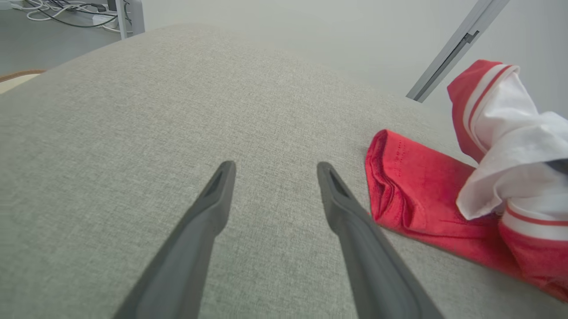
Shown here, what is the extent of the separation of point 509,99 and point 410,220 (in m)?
0.13

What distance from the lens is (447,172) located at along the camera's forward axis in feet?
0.67

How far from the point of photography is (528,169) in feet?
0.46

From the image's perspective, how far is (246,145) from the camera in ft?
0.64

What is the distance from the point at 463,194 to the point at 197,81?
0.28 meters

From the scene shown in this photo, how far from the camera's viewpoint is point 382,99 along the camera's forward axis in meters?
0.35

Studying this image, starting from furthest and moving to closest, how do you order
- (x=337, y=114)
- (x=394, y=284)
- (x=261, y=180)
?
(x=337, y=114), (x=261, y=180), (x=394, y=284)

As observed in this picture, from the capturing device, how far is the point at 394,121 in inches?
12.03

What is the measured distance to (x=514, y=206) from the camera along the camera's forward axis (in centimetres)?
15.4

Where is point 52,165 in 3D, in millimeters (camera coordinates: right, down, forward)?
(-160, 9, 144)

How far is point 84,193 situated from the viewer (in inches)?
5.40

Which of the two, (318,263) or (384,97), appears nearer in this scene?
(318,263)

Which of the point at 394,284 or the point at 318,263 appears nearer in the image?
the point at 394,284

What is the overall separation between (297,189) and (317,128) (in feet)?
0.29

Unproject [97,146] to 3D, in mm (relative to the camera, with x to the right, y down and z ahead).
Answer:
(-141, -5, 161)

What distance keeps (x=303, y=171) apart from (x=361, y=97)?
0.20m

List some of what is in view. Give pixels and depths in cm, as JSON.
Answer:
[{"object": "garment", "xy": [416, 186], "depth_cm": 19.1}]

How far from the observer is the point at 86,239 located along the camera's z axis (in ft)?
0.40
